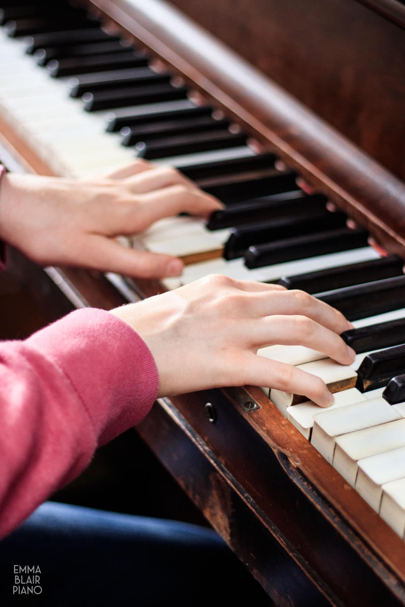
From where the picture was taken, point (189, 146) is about 82.5 cm away.
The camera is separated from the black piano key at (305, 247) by 69.9 cm.
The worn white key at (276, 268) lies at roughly 68.4 cm from the camera.
